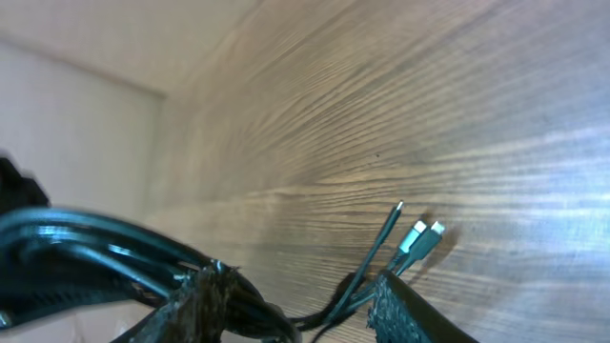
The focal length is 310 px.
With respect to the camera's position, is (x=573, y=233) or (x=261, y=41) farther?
(x=261, y=41)

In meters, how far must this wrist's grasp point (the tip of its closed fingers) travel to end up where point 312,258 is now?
0.256

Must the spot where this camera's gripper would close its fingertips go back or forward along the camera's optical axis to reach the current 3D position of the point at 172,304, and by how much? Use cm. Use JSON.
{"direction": "back", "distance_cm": 2.7}

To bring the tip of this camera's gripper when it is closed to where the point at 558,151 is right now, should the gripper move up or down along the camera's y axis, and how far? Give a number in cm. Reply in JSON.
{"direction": "up", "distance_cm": 4.6}

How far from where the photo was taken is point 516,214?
0.203 m

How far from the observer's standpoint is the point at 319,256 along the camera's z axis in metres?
0.334

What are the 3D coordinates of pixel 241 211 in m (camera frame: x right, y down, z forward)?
(-0.095, 0.065, 0.482)

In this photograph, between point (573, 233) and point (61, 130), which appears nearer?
point (573, 233)

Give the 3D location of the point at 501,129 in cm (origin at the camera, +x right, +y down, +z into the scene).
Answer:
(14.2, -2.9, 21.9)

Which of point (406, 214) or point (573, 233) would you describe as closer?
point (573, 233)

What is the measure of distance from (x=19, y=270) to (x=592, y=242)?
0.960 ft

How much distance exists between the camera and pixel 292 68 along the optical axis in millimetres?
448

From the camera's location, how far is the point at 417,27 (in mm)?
292

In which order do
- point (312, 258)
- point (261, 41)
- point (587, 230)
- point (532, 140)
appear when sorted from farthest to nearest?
1. point (261, 41)
2. point (312, 258)
3. point (532, 140)
4. point (587, 230)

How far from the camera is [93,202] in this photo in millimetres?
858

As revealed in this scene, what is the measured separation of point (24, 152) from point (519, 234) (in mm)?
1037

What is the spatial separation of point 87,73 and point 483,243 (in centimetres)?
107.5

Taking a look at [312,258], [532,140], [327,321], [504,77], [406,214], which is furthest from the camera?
[312,258]

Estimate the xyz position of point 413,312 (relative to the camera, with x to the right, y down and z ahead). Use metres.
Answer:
(0.024, 0.030, 0.066)

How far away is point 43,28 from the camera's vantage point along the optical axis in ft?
2.324

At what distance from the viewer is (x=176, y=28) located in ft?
2.216

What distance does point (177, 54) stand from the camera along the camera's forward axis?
772 mm

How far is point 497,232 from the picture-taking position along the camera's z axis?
0.686 feet

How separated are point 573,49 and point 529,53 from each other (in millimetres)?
23

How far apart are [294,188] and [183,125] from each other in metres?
0.524

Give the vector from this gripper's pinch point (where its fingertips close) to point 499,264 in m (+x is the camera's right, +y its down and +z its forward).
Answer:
(0.132, 0.028, 0.110)

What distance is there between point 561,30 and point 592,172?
97 mm
